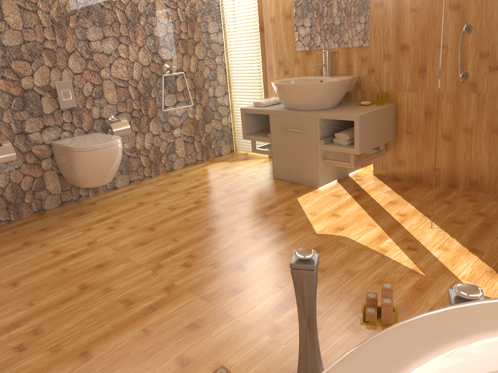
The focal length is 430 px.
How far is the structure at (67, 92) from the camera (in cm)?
321.5
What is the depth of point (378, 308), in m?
1.651
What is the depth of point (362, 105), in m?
3.218
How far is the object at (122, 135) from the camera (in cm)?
347.8
